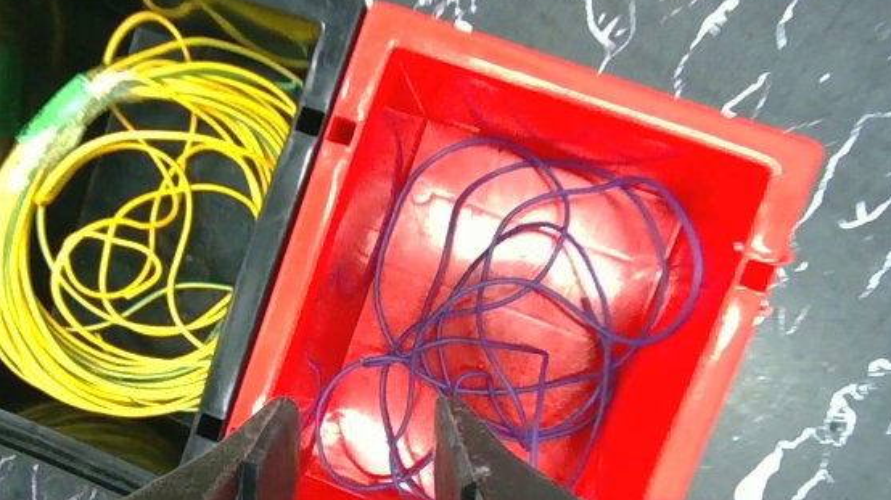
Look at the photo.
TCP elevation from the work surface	12 cm.
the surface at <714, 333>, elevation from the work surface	8 cm.
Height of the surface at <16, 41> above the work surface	6 cm.
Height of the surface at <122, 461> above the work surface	4 cm.
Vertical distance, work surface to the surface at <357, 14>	8 cm.
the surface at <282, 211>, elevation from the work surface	8 cm.
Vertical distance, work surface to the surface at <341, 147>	8 cm.
